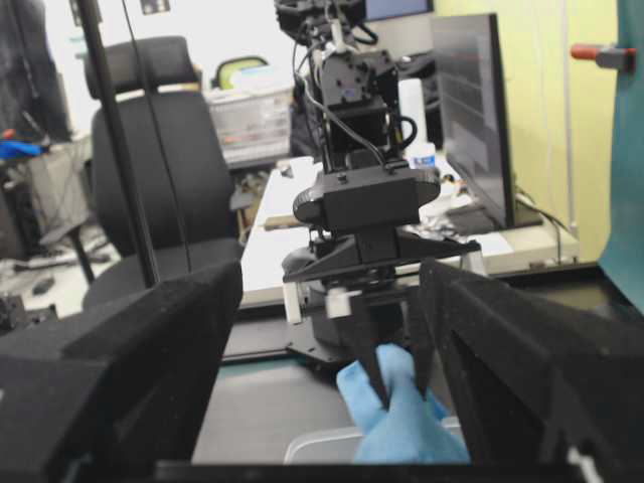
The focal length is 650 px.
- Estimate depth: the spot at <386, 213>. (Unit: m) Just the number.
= 0.418
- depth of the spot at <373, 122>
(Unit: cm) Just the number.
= 49.1
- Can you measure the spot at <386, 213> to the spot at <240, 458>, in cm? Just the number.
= 34.0
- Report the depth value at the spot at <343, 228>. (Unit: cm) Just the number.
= 42.3
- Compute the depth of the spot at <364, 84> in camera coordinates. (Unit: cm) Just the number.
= 49.5
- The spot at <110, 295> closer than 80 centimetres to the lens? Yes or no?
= No
